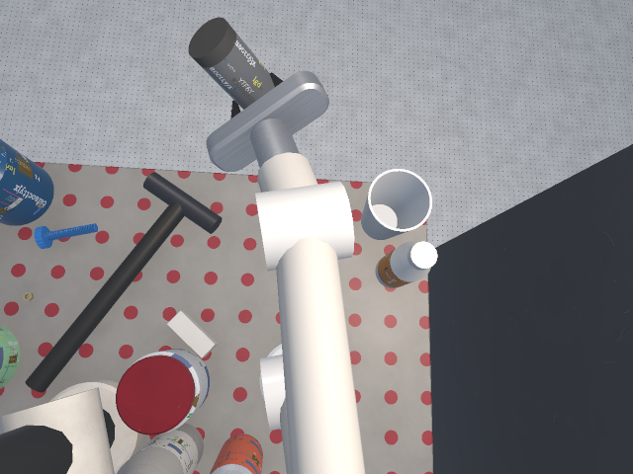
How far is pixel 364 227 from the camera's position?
1.946 ft

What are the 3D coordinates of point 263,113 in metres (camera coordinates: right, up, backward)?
(-0.056, 0.131, -0.454)

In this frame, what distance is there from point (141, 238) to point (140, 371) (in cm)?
18.2

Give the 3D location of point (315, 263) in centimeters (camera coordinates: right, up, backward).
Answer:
(-0.1, -2.2, -36.1)

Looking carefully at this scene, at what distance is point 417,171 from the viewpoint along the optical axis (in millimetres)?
1670

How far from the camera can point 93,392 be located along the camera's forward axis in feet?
1.453

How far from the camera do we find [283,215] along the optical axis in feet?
1.202

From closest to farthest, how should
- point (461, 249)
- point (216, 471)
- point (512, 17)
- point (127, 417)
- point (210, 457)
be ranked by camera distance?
point (216, 471) → point (127, 417) → point (210, 457) → point (461, 249) → point (512, 17)

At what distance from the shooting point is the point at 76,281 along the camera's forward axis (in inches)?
21.99

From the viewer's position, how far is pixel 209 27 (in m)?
0.459

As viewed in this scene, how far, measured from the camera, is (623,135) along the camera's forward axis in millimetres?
1789

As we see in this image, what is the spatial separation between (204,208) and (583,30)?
2057 mm

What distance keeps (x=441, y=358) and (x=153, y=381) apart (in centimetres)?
78.0

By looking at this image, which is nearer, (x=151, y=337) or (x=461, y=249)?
(x=151, y=337)

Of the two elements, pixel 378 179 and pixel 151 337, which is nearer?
pixel 378 179

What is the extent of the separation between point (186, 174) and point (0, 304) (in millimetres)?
285

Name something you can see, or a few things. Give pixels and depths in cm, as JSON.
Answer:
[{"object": "cup", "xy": [396, 204], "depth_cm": 59.9}, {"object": "bottle", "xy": [229, 62], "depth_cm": 45.6}, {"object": "hammer", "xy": [125, 275], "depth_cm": 54.2}, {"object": "jar", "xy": [162, 391], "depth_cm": 44.7}]

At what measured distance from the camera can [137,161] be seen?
157.7 cm
